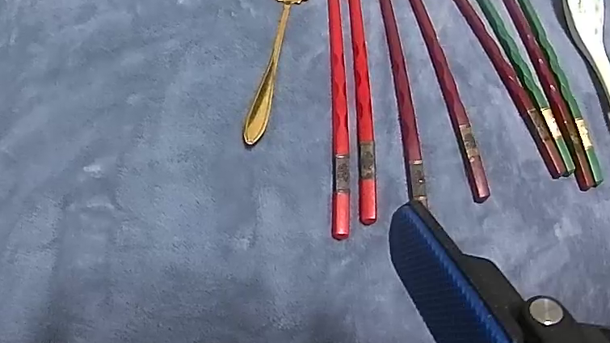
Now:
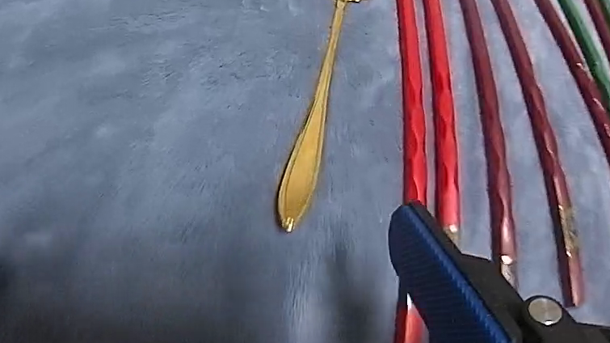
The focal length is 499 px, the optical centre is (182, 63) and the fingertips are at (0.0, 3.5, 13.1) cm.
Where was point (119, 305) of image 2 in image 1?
[147, 202]
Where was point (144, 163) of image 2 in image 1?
[159, 115]
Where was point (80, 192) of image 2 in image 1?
[119, 136]
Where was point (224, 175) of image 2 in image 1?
[209, 119]
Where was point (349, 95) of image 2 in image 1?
[292, 64]
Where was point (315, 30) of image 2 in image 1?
[268, 24]
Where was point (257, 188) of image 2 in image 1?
[231, 125]
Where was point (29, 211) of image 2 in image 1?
[87, 151]
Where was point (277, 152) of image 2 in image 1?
[243, 102]
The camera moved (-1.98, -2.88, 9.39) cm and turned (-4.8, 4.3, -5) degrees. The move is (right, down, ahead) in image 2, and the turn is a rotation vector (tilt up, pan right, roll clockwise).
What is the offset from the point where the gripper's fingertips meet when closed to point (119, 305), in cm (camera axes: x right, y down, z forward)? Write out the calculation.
In image 1: (147, 202)
Lens distortion: too large to triangulate
Estimated depth ≈ 13.7 cm
Right of the camera ≈ -1.9 cm
Down from the camera ≈ 7.3 cm
From the fingertips = (right, down, depth) - fingertips = (-1.9, 7.3, 13.7) - (0.0, 3.5, 13.1) = (-1.9, 3.8, 0.6) cm
Between the fingers? no
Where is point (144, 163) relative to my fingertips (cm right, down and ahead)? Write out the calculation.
In image 1: (159, 115)
Lens distortion: small
Corrected for the turn = (159, 115) rotated by (4.8, -4.3, 5) degrees = (119, 69)
Disparity in y = 69 - 163 = -94 px
Pixels from centre = 69 - 63 = 6 px
Depth = (focal length × move down - pixels from centre × move ahead) / disparity = (499 × (-2.88) - 6 × 9.39) / (-94) = (-1437.12 - 56.34) / (-94) = -1493.46 / (-94) = 15.9 cm
Right of the camera = (x - centre x) × depth / focal length = (144 - 182) × 15.9 / 499 = -1.2 cm
Down from the camera = (y - centre y) × depth / focal length = (163 - 63) × 15.9 / 499 = 3.2 cm
From the fingertips = (right, down, depth) - fingertips = (-1.2, 3.2, 15.9) - (0.0, 3.5, 13.1) = (-1.2, -0.3, 2.8) cm
Between the fingers? no
